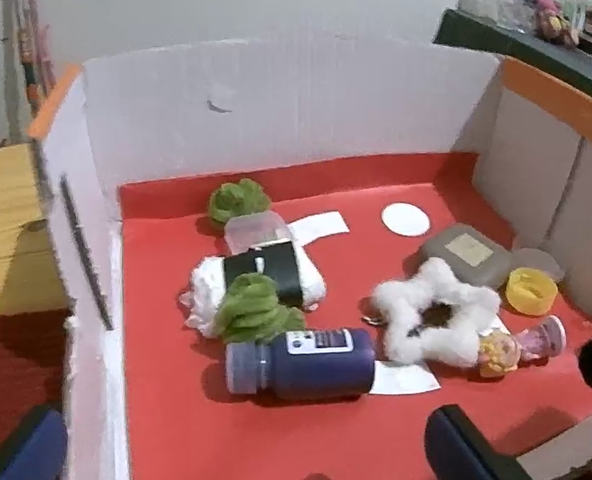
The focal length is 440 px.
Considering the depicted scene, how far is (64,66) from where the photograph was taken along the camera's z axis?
104.3 cm

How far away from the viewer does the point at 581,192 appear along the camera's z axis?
0.754ft

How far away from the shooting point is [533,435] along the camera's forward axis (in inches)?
6.36

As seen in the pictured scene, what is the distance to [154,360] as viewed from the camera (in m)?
0.18

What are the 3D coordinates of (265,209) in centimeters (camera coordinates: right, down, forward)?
(-1.8, -1.8, 25.6)

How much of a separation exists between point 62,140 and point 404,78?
0.710 feet

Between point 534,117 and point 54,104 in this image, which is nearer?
point 54,104

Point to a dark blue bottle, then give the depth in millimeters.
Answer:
(301,363), 160 millimeters

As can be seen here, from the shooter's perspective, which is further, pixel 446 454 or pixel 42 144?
pixel 42 144

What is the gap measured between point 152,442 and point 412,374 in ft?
0.39

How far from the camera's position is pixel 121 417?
0.16 meters

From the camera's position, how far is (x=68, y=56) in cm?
102.8

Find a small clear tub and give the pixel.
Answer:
[257,231]

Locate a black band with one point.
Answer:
[283,269]

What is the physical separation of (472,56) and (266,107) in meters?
0.15

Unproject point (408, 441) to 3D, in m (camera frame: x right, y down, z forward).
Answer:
(0.048, 0.081, 0.160)

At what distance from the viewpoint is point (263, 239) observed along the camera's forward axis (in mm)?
232

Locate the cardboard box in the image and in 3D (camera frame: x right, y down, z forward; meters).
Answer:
[280, 112], at (-0.008, -0.079, 0.260)

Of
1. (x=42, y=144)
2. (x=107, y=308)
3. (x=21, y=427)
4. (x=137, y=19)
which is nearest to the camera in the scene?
(x=21, y=427)

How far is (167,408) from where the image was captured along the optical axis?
0.16 m
